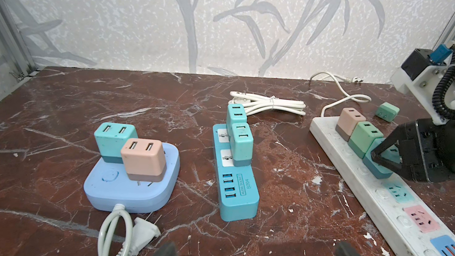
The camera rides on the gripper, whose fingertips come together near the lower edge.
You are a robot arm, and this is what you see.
<question>Teleop check — nudging the hand 30 centimetres forward, would it still be short of the blue square hub @ (104, 188)?</question>
<answer>no</answer>
<question>Fingertips to the teal strip @ (236, 182), what's the distance?</question>
<answer>~19.0 centimetres</answer>
<question>Is the plug @ (376, 168) to the gripper's left or to its right?</question>
<answer>right</answer>
<question>how much further forward from the jaw tips to the plug @ (376, 168)</question>
<answer>~20.3 centimetres</answer>
<question>left or right for the blue square hub @ (104, 188)</question>
<answer>left</answer>
